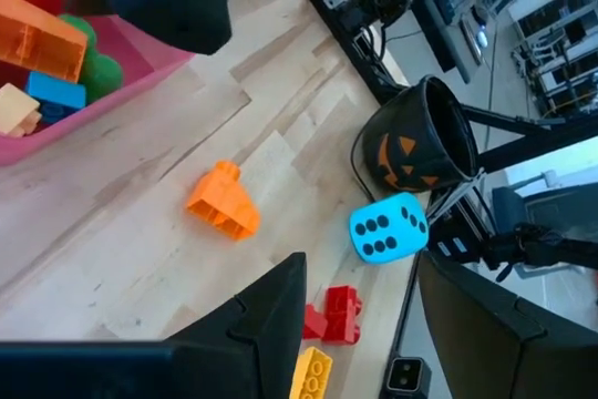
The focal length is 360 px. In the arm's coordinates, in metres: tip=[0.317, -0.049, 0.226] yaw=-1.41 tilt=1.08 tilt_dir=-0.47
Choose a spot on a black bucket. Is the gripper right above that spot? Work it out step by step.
Black bucket: at (403, 155)
Spot straight below the gripper: (104, 327)
Offset right in the image ≈ 0.309 m
Offset up in the image ≈ 0.258 m
Image right, in the arm's axes = (cos(yaw), sin(yaw)) = (cos(-1.41), sin(-1.41)) = (0.160, -0.987)
Image up, in the arm's axes = (-sin(yaw), cos(yaw)) = (0.987, 0.160)
Move = offset right * image right + offset up * image up = 0.309 * (0.160, -0.987) + 0.258 * (0.987, 0.160) = (0.304, -0.264) m
New position = tip + move = (0.317, -0.049) + (0.304, -0.264) = (0.621, -0.313) m
Length of the move = sqrt(0.304^2 + (-0.264)^2) = 0.403 m
Lined up (within 0.02 m)? 0.403 >= 0.02, so no
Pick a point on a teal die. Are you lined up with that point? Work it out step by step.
Teal die: at (389, 226)
Spot straight below the gripper: (104, 327)
Offset right in the image ≈ 0.278 m
Offset up in the image ≈ 0.141 m
Image right, in the arm's axes = (cos(yaw), sin(yaw)) = (cos(-1.41), sin(-1.41)) = (0.160, -0.987)
Image up, in the arm's axes = (-sin(yaw), cos(yaw)) = (0.987, 0.160)
Move = offset right * image right + offset up * image up = 0.278 * (0.160, -0.987) + 0.141 * (0.987, 0.160) = (0.184, -0.252) m
New position = tip + move = (0.317, -0.049) + (0.184, -0.252) = (0.501, -0.301) m
Length of the move = sqrt(0.184^2 + (-0.252)^2) = 0.312 m
Lined up (within 0.02 m)? 0.312 >= 0.02, so no
